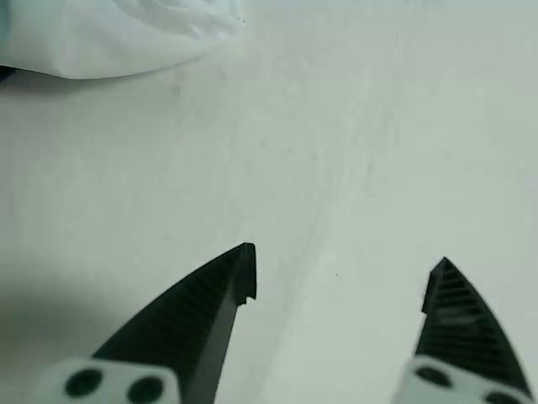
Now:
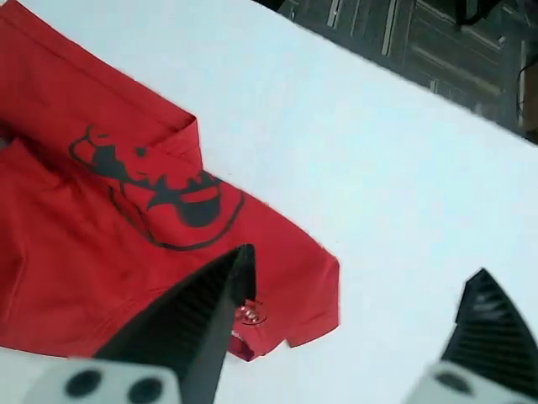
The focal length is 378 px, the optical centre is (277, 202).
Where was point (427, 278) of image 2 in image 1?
out of view
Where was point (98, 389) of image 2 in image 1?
on the gripper
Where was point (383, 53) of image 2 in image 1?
out of view
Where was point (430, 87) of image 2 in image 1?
out of view
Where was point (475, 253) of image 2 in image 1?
out of view
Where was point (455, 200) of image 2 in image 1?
out of view
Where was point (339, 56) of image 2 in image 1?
out of view
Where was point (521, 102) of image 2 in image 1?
out of view
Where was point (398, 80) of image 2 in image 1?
out of view
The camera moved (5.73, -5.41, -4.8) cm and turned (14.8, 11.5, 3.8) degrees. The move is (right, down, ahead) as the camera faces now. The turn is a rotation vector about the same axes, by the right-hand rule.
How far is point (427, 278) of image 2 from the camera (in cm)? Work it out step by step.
Match in image 1: out of view, so can't triangulate
Estimated depth ≈ 40.3 cm
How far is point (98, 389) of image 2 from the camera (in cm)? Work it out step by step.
Match in image 1: it moves with the camera, so can't triangulate
Estimated depth ≈ 7.0 cm
